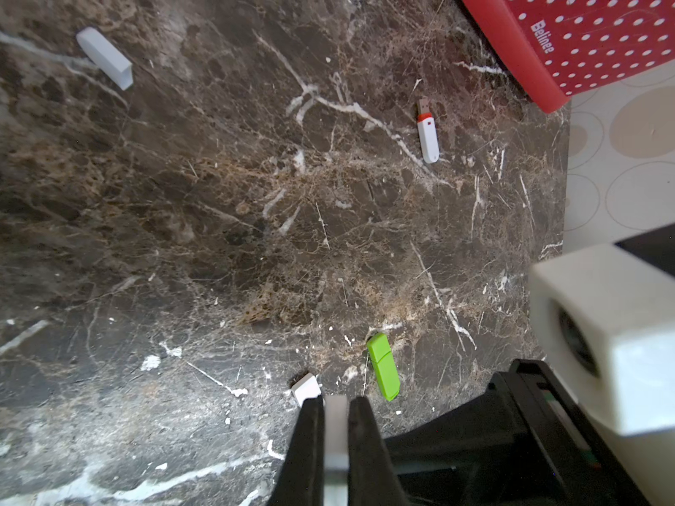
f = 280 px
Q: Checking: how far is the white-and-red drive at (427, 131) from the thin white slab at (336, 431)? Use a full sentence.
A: Measured in 3D, the distance from the white-and-red drive at (427, 131) to the thin white slab at (336, 431) is 25.9 cm.
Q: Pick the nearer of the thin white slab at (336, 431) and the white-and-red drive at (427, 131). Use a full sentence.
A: Of the thin white slab at (336, 431) and the white-and-red drive at (427, 131), the camera is closer to the thin white slab.
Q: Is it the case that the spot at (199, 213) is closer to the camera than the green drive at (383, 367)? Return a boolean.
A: true
